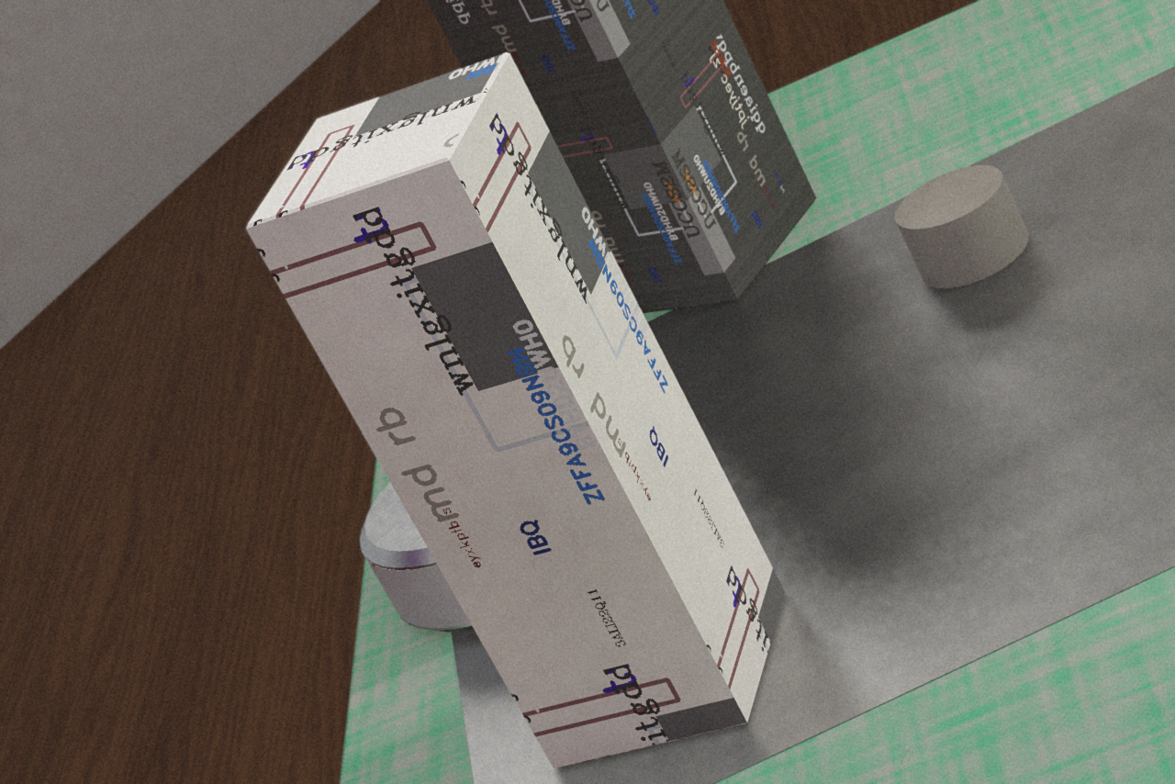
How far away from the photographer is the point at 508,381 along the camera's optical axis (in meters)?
0.827

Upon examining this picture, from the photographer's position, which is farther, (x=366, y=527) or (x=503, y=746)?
(x=366, y=527)

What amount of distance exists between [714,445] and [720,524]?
142 millimetres

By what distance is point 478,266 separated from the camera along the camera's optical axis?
2.655ft

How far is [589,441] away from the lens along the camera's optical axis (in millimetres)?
832

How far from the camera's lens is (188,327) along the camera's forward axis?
3.645 metres

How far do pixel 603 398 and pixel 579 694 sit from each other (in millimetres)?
97

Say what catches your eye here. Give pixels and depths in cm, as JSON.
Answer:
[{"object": "cap", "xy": [962, 227], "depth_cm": 104.2}]

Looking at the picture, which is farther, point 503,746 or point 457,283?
point 503,746

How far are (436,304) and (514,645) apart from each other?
117 mm

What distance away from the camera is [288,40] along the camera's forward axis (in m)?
4.326

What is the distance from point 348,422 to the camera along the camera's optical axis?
317.5 centimetres

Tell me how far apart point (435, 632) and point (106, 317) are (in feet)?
9.398

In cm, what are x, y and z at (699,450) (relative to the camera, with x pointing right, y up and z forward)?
(3.4, -1.8, 89.5)

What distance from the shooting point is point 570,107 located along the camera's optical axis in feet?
3.640

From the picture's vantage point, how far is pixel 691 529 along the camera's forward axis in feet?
2.868

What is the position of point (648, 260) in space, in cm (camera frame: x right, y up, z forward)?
(2.3, 5.1, 113.7)

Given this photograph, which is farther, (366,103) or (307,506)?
(307,506)
